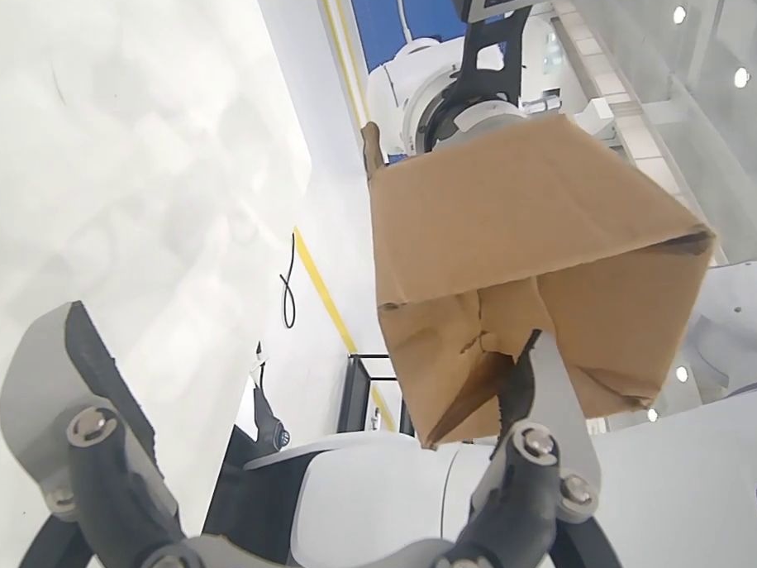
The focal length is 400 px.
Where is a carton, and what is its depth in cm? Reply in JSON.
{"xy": [504, 234], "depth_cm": 10.9}
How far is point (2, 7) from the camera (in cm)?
19.7
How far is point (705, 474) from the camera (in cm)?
29.7
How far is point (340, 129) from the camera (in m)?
2.721
